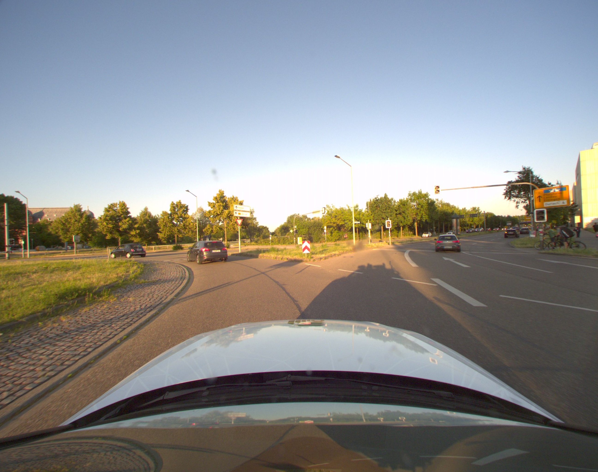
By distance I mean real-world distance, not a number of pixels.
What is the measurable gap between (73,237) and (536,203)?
6003 centimetres

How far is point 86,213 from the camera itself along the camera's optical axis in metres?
46.4

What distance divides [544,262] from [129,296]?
649 inches

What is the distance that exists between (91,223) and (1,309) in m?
56.8

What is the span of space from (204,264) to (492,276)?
45.4 ft

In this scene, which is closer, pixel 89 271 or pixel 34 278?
pixel 34 278

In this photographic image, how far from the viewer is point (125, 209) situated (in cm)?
4160

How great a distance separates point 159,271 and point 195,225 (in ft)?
111

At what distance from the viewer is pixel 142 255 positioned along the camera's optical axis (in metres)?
23.5

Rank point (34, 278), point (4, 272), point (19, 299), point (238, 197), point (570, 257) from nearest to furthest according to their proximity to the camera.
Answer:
point (19, 299), point (34, 278), point (4, 272), point (570, 257), point (238, 197)

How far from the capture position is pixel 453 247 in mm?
16707

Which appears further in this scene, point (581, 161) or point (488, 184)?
point (581, 161)

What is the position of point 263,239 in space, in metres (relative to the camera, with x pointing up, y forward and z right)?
(-1.06, 52.33, -9.32)

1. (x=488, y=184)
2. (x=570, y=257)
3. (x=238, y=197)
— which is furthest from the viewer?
(x=238, y=197)

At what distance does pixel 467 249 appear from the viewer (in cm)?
1948

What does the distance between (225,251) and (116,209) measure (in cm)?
3925

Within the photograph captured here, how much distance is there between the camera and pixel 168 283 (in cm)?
753

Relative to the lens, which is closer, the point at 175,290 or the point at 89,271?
the point at 175,290

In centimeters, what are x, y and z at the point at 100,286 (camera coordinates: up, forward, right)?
(-145, 631, -573)

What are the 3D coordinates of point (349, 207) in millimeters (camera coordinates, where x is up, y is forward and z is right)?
(5796, 47610, 9878)

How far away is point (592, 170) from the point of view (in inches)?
2617

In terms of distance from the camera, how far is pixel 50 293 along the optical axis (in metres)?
5.39

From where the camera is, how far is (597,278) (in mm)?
6805
